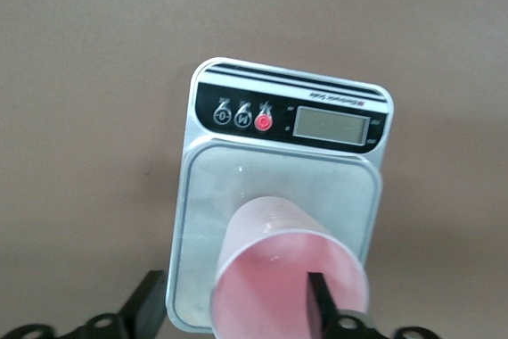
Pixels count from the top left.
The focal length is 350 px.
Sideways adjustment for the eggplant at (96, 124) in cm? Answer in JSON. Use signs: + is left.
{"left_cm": null}
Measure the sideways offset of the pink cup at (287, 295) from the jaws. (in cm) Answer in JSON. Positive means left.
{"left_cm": -3}
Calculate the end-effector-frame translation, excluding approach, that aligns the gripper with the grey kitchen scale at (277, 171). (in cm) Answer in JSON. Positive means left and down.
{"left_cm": -2, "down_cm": -5}
